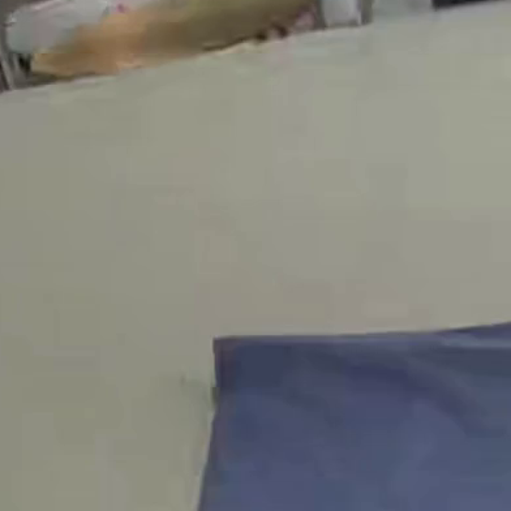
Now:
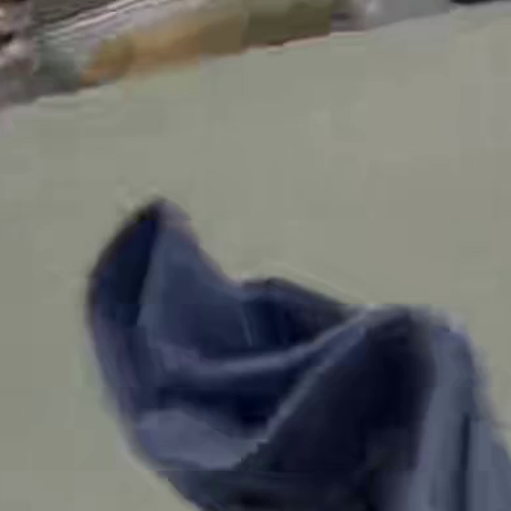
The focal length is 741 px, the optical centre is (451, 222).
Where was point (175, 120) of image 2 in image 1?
[149, 123]
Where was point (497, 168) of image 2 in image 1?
out of view
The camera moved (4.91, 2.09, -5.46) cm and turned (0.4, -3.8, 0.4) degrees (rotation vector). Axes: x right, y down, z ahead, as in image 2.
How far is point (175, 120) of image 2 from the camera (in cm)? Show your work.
In image 1: (149, 123)
Lens distortion: too large to triangulate
Depth by eye: about 80.7 cm
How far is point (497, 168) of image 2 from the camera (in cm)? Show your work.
In image 1: out of view, so can't triangulate
Depth by eye: about 57.7 cm
